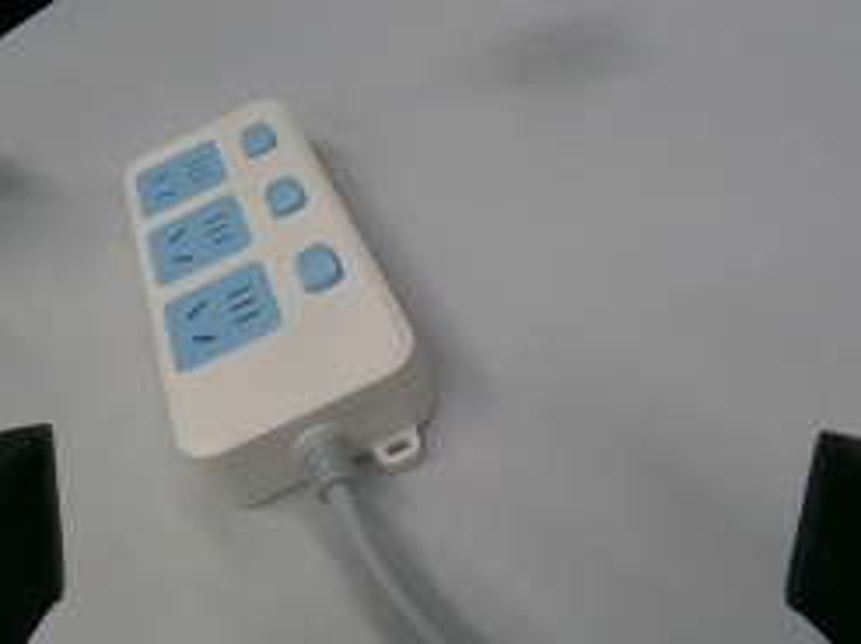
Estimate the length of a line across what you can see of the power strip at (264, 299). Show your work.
Actual size ~ 7.2 cm
Edge pixels: (152, 327), (376, 272)
Size in pixels = sqrt((376 - 152)**2 + (327 - 272)**2) = 231 px
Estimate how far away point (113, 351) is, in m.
0.285
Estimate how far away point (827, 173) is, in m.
0.227
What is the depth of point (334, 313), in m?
0.217
